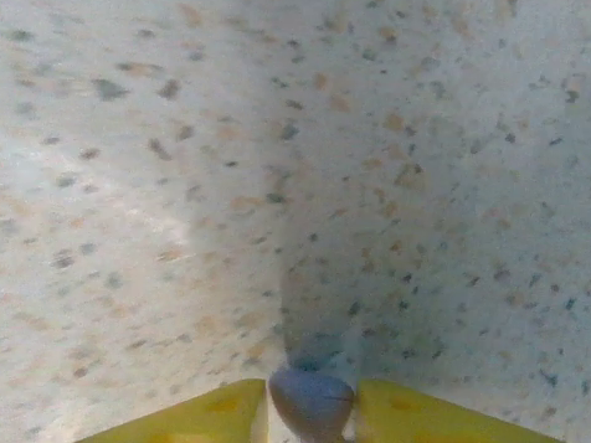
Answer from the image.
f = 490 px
[request] Tell me the distance from the viewpoint to the speckled table located at [426, 106]. (in cm)
[reply] Looks like 7.5 cm.
[request] How far away does the point at [119, 240] sit from the point where this was shot? (in cm)
[reply] 8.9 cm, roughly.
[request] Which of the point at [13, 30] or the point at [142, 379] is the shorter distance from the camera?
[reply] Looks like the point at [13, 30].
[request] From this vantage point, how far off is the pinched earbud located at [314, 406]? (in cm)
[reply] 8.9 cm.
[request] How far away from the viewer does the point at [543, 128] sit? (in cm)
[reply] I'd say 7.5 cm.
